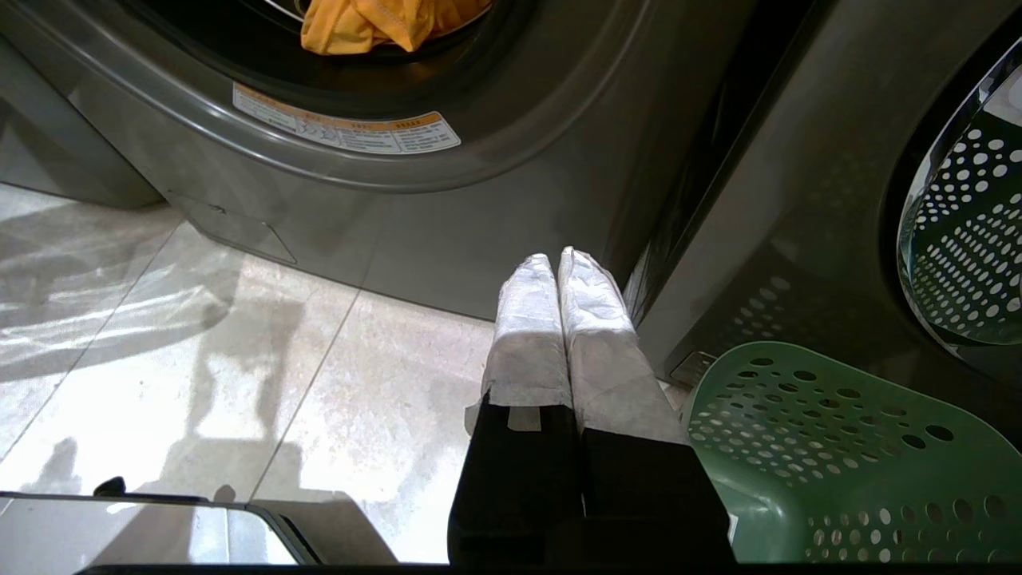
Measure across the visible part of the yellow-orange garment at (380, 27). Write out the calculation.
Physical size ≈ 15.1 cm
Opposite edges: (303, 27), (459, 27)
Apparent size = 459 − 303 = 156 px
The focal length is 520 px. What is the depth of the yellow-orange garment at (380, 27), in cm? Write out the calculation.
Depth = focal length × physical size ÷ apparent size = 520 × 15.1 ÷ 156 = 50.3 cm
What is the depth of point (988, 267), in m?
0.350
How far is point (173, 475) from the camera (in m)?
0.672
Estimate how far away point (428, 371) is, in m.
0.744
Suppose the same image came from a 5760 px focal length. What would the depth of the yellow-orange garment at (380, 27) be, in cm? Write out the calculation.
Depth = focal length × physical size ÷ apparent size = 5760 × 15.1 ÷ 156 = 557.5 cm
